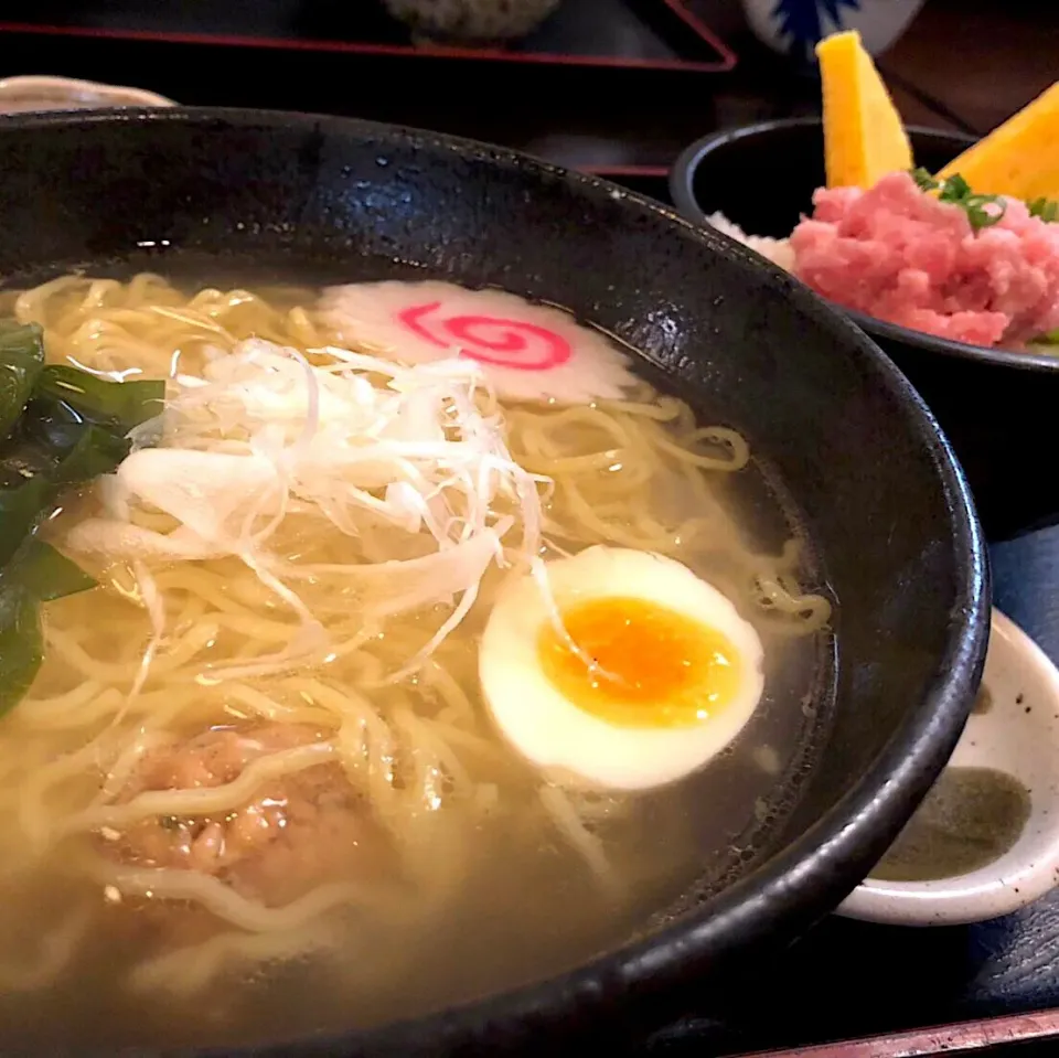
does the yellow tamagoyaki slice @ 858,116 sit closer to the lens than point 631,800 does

No.

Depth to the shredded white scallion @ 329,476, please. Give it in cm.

It's 30.8 cm away.

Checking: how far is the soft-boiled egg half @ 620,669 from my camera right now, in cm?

Depth: 29.5 cm.

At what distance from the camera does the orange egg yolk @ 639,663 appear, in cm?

That's 29.7 cm.

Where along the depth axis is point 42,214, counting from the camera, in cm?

About 35.9 cm.

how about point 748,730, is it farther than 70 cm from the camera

No.

